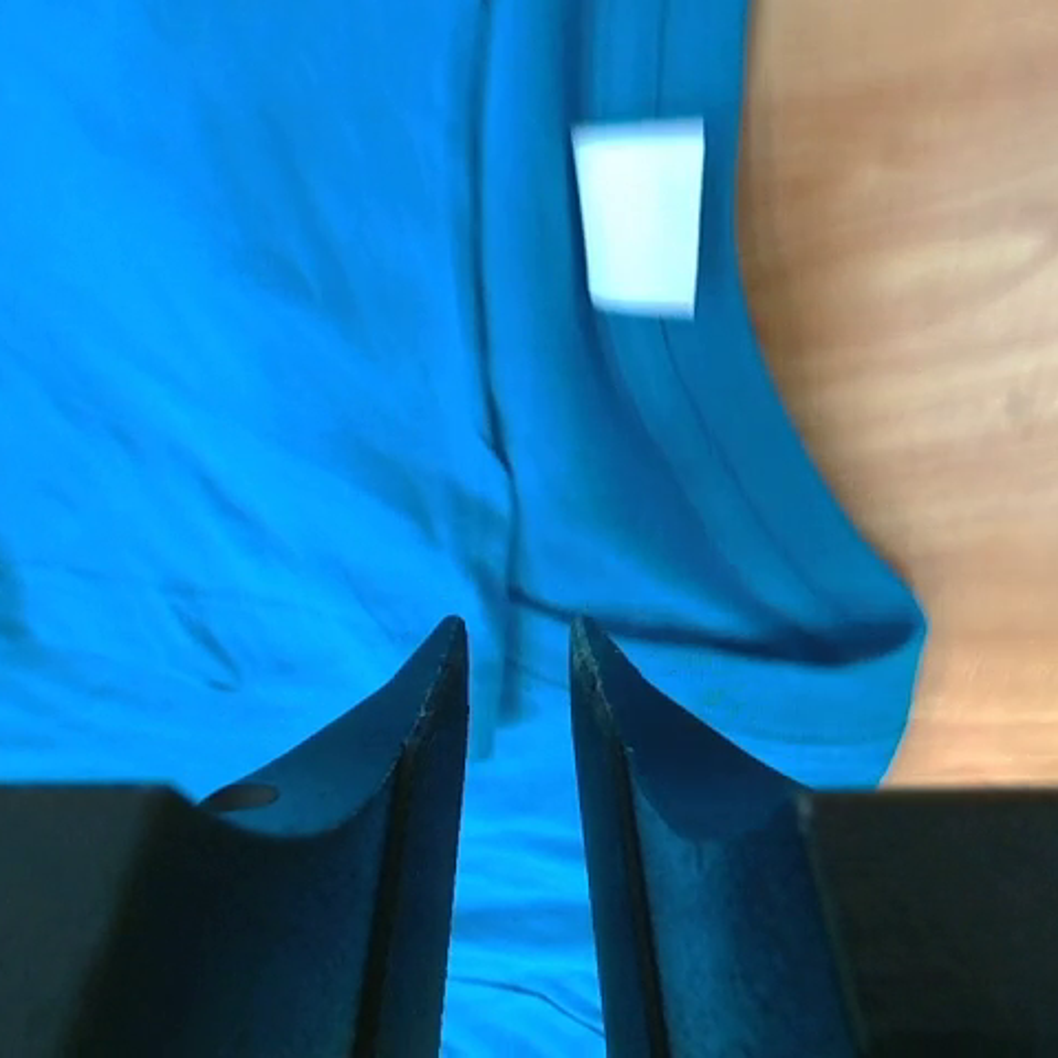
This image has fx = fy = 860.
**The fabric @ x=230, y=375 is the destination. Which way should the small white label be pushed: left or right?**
Left.

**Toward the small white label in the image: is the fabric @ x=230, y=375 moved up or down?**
Up.

